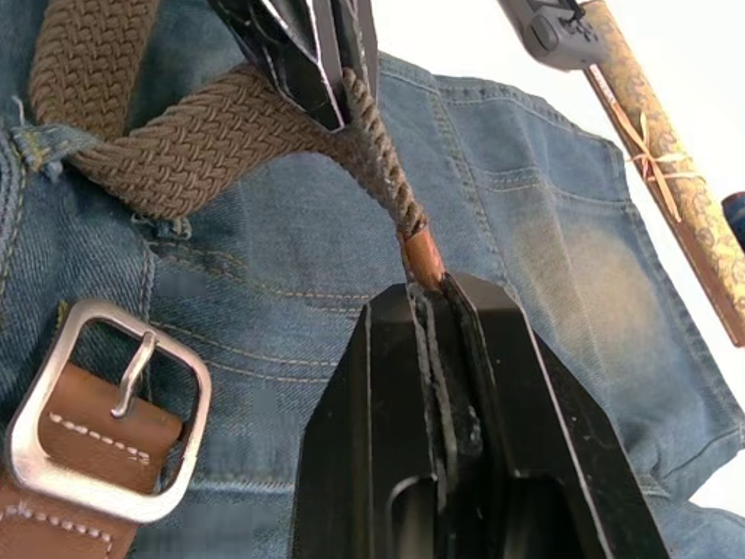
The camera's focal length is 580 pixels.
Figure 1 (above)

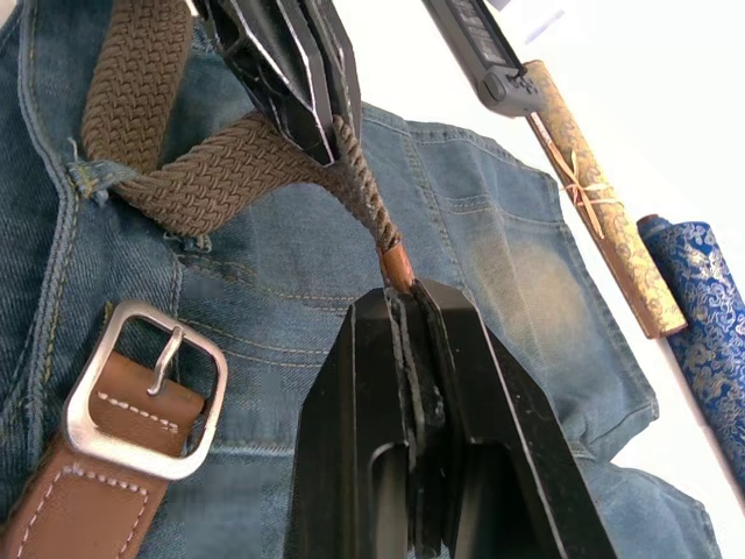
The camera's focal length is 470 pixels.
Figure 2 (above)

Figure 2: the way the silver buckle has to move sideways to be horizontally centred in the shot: right.
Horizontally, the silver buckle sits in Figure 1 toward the left.
